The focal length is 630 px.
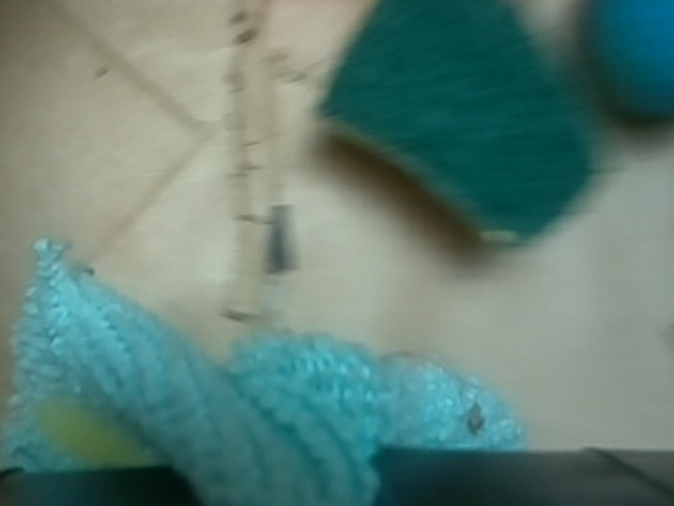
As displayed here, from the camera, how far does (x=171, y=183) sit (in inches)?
5.17

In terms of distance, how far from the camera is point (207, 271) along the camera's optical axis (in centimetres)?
13.2

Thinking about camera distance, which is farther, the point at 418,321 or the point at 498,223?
the point at 418,321

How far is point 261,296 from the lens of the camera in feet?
0.439

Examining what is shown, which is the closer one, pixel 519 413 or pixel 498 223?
pixel 498 223

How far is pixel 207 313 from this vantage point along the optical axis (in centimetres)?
13.1

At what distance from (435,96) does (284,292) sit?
5.1 centimetres

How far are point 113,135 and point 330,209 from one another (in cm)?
4.8

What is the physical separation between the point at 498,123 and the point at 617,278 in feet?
0.189

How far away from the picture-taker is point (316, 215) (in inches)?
5.41

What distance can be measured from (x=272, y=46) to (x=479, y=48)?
0.048 meters

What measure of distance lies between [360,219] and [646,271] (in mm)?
67

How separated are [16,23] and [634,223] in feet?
0.469

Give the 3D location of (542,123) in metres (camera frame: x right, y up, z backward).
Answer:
(0.035, 0.022, -0.112)

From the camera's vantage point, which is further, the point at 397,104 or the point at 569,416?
the point at 569,416

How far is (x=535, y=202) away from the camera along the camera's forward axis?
116 mm

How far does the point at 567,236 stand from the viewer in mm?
146

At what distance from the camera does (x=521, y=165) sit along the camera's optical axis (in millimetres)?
114

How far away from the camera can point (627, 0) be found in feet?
0.406

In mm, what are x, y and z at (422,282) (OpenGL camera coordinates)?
(19, -6, -141)

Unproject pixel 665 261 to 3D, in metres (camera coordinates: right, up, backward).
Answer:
(0.075, -0.002, -0.149)
